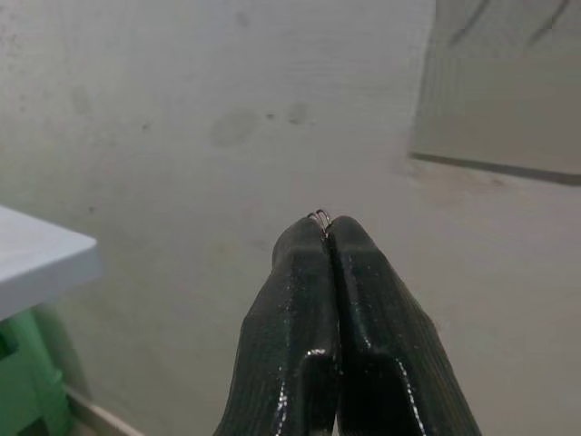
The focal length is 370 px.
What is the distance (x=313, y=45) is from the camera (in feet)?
1.244

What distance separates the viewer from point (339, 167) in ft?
1.318

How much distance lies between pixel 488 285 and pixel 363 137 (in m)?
0.190

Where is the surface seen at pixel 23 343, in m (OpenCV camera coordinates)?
(-0.624, 0.308, 0.868)

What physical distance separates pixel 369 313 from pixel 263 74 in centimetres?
40.0

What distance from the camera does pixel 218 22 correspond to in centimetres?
43.1

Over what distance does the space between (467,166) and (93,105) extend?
57.7 cm

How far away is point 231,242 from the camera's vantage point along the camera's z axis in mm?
522

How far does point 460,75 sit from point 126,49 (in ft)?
1.468

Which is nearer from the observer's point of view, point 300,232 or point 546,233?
point 300,232

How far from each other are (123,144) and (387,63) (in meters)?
0.440

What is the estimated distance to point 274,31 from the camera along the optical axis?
39.7 cm

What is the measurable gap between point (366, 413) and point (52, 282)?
410 mm

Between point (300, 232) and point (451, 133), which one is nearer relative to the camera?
point (300, 232)

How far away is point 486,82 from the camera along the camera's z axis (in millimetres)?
307

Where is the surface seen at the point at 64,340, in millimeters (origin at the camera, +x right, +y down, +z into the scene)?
(-553, 314, 907)

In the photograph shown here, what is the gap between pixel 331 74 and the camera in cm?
37.7

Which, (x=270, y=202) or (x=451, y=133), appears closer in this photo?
(x=451, y=133)

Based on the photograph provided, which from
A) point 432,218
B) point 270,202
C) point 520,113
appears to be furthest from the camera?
point 270,202

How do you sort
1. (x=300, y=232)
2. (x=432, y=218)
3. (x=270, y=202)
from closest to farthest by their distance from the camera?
(x=300, y=232), (x=432, y=218), (x=270, y=202)

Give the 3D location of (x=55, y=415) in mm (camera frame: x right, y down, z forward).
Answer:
(-595, 519, 945)

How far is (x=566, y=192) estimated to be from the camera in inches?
11.86

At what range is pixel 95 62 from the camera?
22.57 inches
